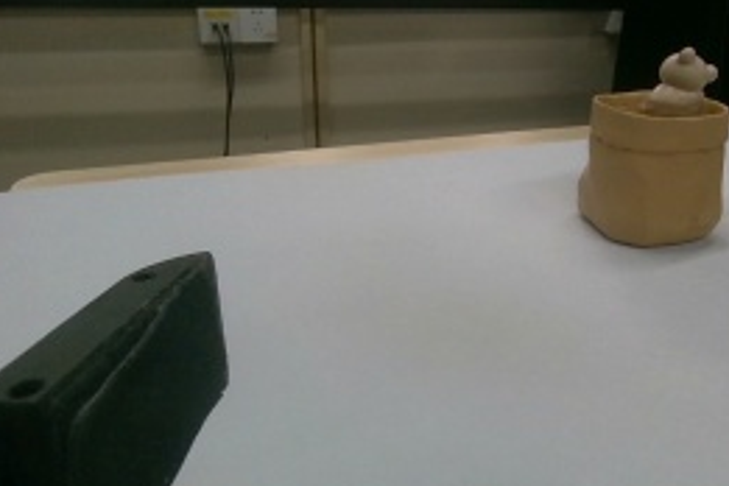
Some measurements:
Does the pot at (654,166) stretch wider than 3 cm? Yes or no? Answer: yes
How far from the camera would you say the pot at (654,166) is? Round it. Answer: 33 cm
